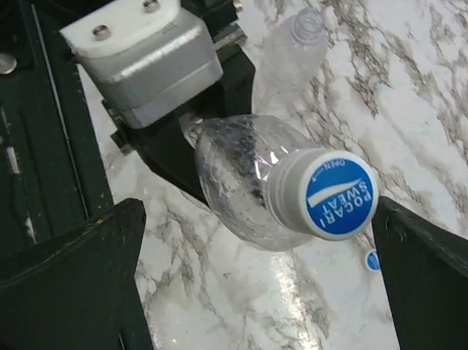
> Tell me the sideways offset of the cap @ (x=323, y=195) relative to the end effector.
2.2 cm to the right
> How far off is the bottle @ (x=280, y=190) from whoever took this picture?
approximately 13.3 cm
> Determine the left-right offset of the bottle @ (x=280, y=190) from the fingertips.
0.9 cm to the right
